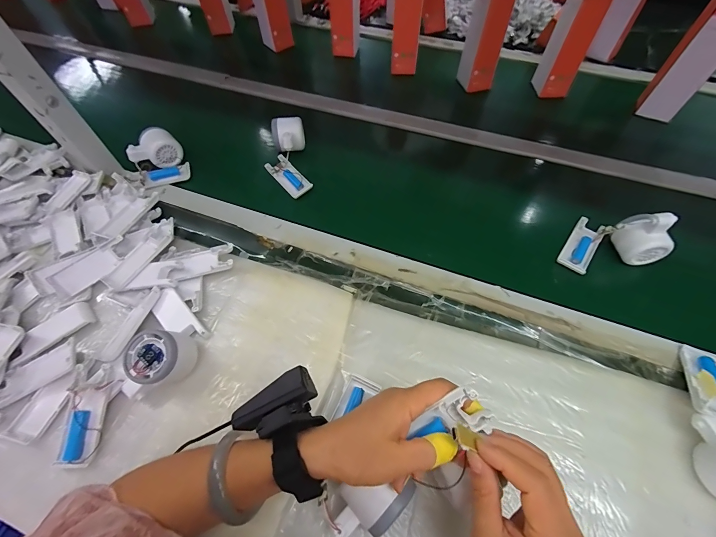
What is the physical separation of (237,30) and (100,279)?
2.785 feet

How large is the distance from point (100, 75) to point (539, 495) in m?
1.548

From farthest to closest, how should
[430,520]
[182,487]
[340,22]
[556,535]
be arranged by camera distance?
[340,22] → [430,520] → [182,487] → [556,535]

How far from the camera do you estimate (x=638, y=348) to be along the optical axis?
1.347 ft

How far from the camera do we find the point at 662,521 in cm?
31.9

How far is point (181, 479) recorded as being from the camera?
28.4 cm

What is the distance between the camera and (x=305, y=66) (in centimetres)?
100.3

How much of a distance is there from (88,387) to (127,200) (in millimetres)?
298

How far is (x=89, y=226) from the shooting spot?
513 mm

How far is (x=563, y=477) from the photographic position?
34.2cm

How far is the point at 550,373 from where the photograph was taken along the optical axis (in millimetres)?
393

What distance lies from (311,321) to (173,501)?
22.0 centimetres

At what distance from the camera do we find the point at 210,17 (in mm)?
860

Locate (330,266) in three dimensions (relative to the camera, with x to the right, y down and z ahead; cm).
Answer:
(-4.2, -0.3, 48.8)

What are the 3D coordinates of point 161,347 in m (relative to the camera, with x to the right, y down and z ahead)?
(-0.217, 0.087, 0.361)

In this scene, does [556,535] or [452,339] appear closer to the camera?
[556,535]

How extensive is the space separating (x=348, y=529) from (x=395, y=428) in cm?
13.7

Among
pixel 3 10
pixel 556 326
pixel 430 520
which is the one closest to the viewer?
pixel 430 520

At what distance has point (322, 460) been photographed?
251 millimetres

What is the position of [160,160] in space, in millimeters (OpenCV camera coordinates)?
(-352, -192, 584)

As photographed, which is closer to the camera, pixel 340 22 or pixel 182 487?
pixel 182 487

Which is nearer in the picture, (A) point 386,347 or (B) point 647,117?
(A) point 386,347

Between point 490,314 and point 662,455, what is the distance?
0.223 m
